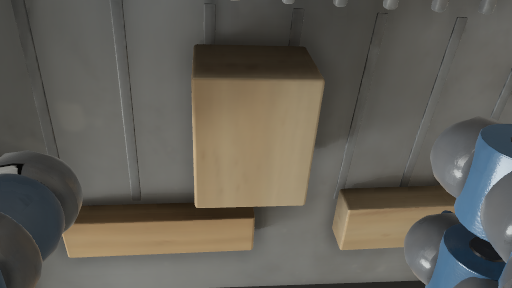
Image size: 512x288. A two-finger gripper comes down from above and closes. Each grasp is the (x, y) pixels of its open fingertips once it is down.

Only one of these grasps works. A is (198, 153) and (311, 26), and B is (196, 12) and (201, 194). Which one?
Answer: B

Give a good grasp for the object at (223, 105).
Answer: [[161, 116], [331, 115]]

